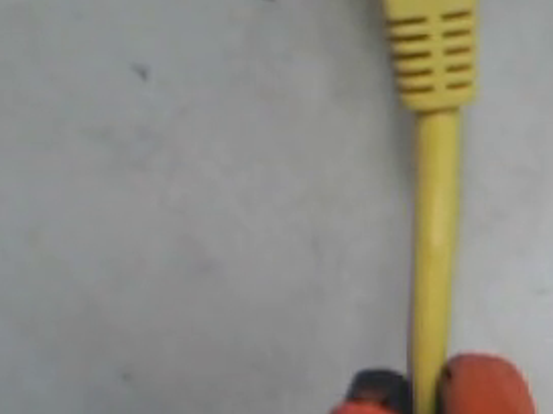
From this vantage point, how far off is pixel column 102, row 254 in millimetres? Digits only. 132
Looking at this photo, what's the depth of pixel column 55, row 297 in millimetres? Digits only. 132
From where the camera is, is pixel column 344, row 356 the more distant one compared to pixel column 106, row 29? Yep
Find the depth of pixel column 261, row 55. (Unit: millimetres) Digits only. 129
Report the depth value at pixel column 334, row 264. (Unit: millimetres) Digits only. 140
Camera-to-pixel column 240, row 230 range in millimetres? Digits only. 135
